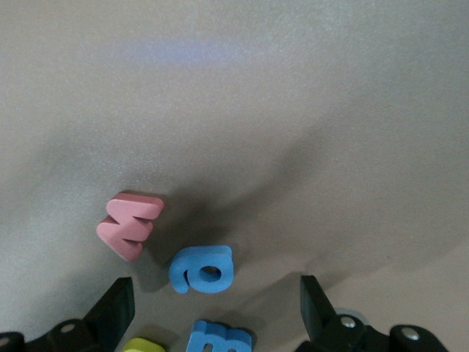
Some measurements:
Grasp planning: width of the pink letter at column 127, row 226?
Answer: Roughly 23 millimeters.
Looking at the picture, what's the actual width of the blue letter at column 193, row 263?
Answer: Roughly 32 millimeters.
